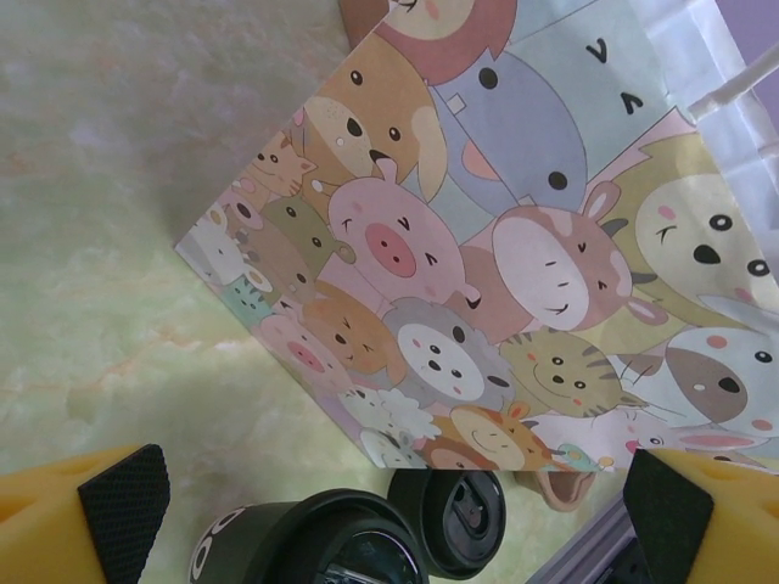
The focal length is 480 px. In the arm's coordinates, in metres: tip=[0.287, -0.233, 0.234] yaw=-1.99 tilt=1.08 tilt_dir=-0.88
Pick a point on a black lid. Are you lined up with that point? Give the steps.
Black lid: at (457, 517)
Where the gripper would land if lowered straight down: (133, 467)
Error right in the image ~ 0.203 m
Error up in the image ~ -0.025 m
Image right, in the arm's axes = (cos(yaw), sin(yaw)) = (cos(-1.99), sin(-1.99)) = (-0.407, -0.913)
Image up, in the arm's axes = (-sin(yaw), cos(yaw)) = (0.913, -0.407)
Move = error right * image right + error up * image up = 0.203 * (-0.407, -0.913) + (-0.025) * (0.913, -0.407) = (-0.105, -0.175) m
New position = tip + move = (0.287, -0.233) + (-0.105, -0.175) = (0.182, -0.408) m
Distance to move = sqrt((-0.105)**2 + (-0.175)**2) = 0.204 m
Lined up (within 0.02 m)? 0.204 >= 0.02, so no
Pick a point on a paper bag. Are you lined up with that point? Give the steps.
Paper bag: at (487, 280)
Where the gripper would land if lowered straight down: (133, 467)
Error right in the image ~ 0.067 m
Error up in the image ~ 0.065 m
Image right, in the arm's axes = (cos(yaw), sin(yaw)) = (cos(-1.99), sin(-1.99)) = (-0.407, -0.913)
Image up, in the arm's axes = (-sin(yaw), cos(yaw)) = (0.913, -0.407)
Move = error right * image right + error up * image up = 0.067 * (-0.407, -0.913) + 0.065 * (0.913, -0.407) = (0.032, -0.088) m
New position = tip + move = (0.287, -0.233) + (0.032, -0.088) = (0.319, -0.321) m
Distance to move = sqrt(0.032**2 + (-0.088)**2) = 0.094 m
Lined up (within 0.02 m)? 0.094 >= 0.02, so no
